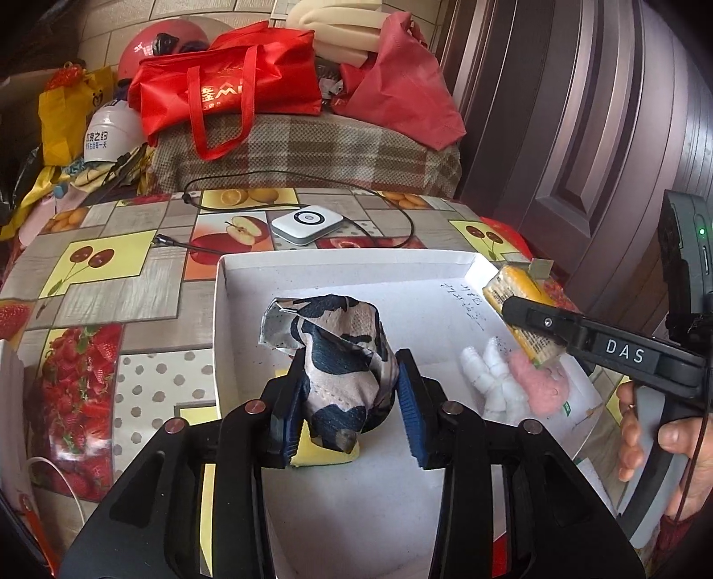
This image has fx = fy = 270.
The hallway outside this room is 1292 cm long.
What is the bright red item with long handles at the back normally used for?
Carrying things
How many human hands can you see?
One
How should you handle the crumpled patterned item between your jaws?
Keep a gentle but steady grip so it neither slips out nor gets crushed.
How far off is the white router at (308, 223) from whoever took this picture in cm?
About 34.0 cm
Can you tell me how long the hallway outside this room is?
The hallway outside this room is 1292 cm long.
